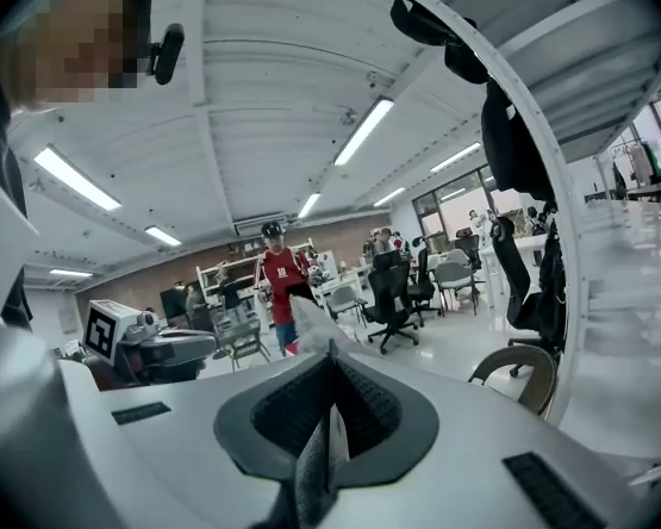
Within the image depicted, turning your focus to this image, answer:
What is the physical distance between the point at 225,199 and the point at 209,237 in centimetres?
189.9

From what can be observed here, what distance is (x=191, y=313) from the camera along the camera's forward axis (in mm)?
3059

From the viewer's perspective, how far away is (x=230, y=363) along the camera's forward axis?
2.65 meters

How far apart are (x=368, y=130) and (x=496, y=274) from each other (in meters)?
2.67

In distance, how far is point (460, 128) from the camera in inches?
90.74

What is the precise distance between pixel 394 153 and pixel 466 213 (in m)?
2.53

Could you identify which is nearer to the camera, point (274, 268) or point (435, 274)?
point (274, 268)

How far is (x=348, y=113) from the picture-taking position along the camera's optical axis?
1524 millimetres

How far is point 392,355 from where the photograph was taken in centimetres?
173.5

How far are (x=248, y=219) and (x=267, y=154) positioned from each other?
211.1 cm

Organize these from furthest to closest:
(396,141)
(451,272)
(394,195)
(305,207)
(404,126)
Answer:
(394,195) > (305,207) > (396,141) > (404,126) > (451,272)

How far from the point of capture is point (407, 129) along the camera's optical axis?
232.1 cm

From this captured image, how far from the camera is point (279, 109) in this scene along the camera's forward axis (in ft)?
5.04

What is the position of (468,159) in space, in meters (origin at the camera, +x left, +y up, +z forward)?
(-3.463, 2.682, 3.468)

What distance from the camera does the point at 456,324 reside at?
72.15 inches

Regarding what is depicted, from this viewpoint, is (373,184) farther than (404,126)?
Yes

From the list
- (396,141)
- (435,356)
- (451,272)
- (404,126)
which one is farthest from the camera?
(396,141)

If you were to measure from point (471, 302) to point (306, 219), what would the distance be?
3.89 m

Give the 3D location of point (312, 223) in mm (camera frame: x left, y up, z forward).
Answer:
(454, 1036, 4479)

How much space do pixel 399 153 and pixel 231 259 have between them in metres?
4.37

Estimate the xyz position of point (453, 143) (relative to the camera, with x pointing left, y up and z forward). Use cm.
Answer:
(-225.0, 225.4, 256.1)

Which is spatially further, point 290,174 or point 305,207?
point 305,207

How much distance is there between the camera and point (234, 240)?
418.6 cm
